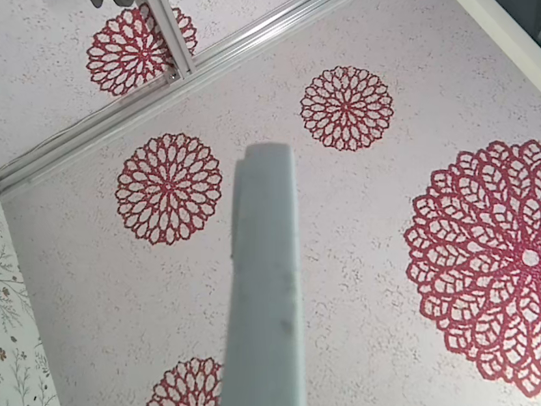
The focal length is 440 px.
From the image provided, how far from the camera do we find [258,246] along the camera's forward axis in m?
0.072

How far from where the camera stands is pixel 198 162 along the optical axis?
0.831 m

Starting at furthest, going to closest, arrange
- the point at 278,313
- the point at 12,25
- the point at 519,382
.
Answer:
the point at 519,382
the point at 12,25
the point at 278,313

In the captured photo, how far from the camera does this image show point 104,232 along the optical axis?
0.812m

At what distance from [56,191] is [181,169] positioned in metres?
0.250

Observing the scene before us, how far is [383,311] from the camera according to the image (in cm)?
72.5

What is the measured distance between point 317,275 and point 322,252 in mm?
38

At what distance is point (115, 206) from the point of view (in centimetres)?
82.4

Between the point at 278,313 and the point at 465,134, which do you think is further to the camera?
the point at 465,134

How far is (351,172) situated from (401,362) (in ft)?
1.007

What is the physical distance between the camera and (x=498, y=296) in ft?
2.349

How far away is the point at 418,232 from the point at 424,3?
0.437 metres

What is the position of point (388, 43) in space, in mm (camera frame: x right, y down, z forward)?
(228, -293, 852)

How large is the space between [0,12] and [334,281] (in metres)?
0.626

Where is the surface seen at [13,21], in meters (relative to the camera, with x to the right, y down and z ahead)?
(-0.368, -0.245, 0.613)

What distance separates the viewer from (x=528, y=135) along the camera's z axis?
78.0 cm

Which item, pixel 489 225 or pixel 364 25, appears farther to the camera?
pixel 364 25

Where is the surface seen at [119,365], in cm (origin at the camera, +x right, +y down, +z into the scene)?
(-25.5, 25.4, 73.9)

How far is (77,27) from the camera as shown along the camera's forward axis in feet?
2.205

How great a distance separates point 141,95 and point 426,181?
558 mm

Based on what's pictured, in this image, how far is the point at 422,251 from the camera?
74.6 cm

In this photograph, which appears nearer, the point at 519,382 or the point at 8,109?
the point at 519,382

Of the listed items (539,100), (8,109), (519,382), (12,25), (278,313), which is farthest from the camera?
(539,100)
